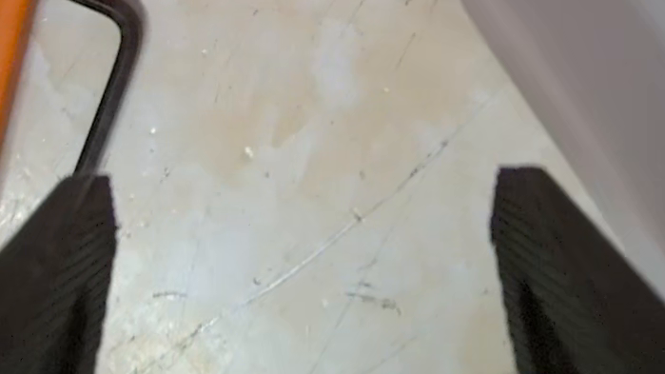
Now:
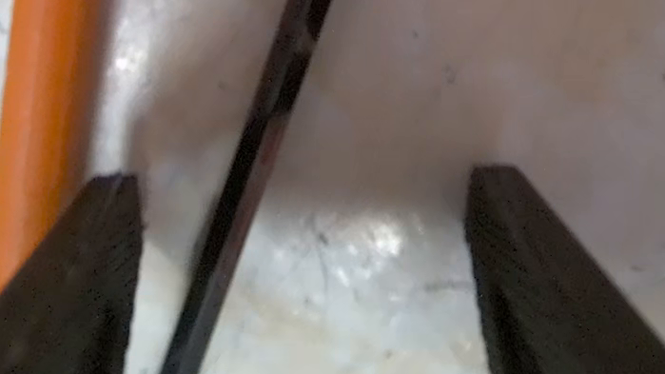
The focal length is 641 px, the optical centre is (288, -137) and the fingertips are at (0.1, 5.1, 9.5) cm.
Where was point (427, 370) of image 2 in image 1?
[152, 349]
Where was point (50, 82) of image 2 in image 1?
out of view
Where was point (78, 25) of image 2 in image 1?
out of view
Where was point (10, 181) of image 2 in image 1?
out of view
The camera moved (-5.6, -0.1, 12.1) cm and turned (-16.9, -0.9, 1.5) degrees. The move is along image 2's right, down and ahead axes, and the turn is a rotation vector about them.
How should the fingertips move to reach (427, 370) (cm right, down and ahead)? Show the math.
In image 1: (152, 349)
Lens distortion: small
Corrected for the turn = (152, 349) rotated by (16.9, 0.9, -1.5) degrees = (191, 101)
Parallax in y = 101 - 370 = -269 px
Pixels from centre = 101 - (-137) = 238 px
Depth = (focal length × move down - pixels from centre × move ahead) / parallax = (641 × (-0.1) - 238 × 12.1) / (-269) = (-64.1 - 2879.8) / (-269) = -2943.9 / (-269) = 10.9 cm
Right of the camera ≈ 2.4 cm
Down from the camera ≈ 8.1 cm
Offset = (right, down, depth) - fingertips = (2.4, 8.1, 10.9) - (0.1, 5.1, 9.5) = (2.3, 3.0, 1.4) cm
Between the fingers? no
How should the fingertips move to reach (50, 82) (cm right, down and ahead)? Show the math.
In image 1: out of view, so can't triangulate
Depth ≈ 9.1 cm
Right of the camera ≈ -3.4 cm
Down from the camera ≈ 2.9 cm
Offset = (right, down, depth) - fingertips = (-3.4, 2.9, 9.1) - (0.1, 5.1, 9.5) = (-3.5, -2.2, -0.4) cm
Between the fingers? no
